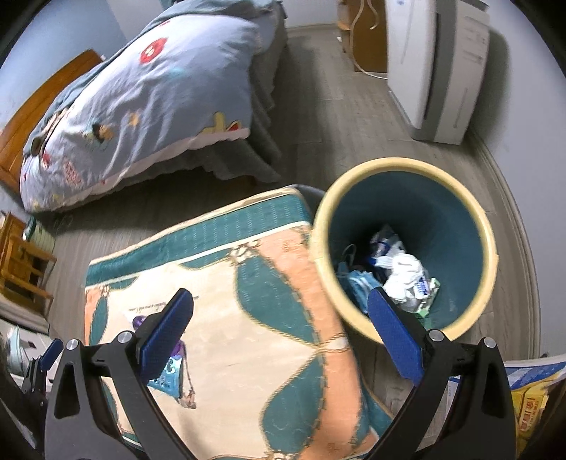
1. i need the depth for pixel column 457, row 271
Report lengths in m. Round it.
0.26m.
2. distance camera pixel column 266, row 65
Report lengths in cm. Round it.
66cm.
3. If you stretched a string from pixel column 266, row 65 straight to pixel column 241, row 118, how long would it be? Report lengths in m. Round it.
0.56m.
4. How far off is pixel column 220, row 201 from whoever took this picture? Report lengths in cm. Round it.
66cm.
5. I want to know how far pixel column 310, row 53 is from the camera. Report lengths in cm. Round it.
119cm.
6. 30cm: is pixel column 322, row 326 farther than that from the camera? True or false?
False.
